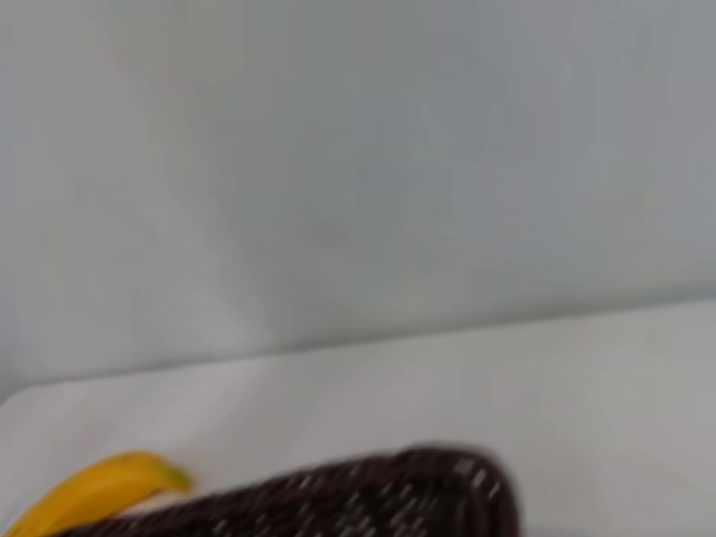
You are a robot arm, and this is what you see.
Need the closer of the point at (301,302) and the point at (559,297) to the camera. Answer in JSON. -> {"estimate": "point at (559,297)"}
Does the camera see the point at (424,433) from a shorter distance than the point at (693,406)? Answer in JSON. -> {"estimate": false}
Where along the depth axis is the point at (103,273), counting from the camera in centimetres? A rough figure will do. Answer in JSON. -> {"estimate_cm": 60}
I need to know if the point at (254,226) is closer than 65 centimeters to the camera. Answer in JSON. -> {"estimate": true}
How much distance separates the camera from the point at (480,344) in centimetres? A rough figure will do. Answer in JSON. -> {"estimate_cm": 50}
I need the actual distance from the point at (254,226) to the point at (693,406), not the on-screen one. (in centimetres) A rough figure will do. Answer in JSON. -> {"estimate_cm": 32}
